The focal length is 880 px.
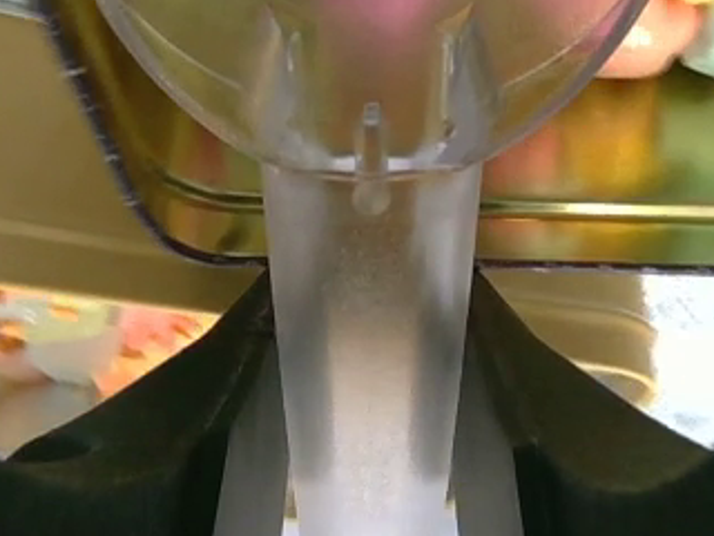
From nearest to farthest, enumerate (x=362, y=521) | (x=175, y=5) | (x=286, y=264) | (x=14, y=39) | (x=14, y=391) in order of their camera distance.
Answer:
(x=175, y=5)
(x=286, y=264)
(x=362, y=521)
(x=14, y=39)
(x=14, y=391)

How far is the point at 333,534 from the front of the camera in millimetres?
127

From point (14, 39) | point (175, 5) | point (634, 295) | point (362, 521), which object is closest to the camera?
point (175, 5)

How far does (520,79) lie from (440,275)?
2.7 centimetres

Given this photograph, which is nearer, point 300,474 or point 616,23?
point 616,23

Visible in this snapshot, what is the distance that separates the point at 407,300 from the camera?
0.342 ft

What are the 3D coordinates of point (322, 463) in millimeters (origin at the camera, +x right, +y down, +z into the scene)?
(-4, 25, 119)

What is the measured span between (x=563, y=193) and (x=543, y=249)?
0.42 inches

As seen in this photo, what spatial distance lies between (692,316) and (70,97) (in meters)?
0.220

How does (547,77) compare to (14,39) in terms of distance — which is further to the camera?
(14,39)

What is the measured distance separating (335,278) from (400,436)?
0.086 ft

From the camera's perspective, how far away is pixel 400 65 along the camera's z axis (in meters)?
0.085

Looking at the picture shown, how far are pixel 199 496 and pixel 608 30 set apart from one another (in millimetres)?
58

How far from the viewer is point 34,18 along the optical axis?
159mm

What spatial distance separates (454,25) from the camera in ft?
0.271

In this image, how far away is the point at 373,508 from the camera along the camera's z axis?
0.123m

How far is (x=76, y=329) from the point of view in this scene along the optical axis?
0.273m

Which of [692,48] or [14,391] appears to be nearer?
[692,48]

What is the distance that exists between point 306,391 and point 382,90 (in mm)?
43

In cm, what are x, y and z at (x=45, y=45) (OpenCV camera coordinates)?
(-5.6, -4.0, 15.5)

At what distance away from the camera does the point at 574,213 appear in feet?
0.479

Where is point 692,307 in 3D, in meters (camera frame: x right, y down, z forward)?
(0.109, 0.013, 0.285)

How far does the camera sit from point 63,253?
0.141 m
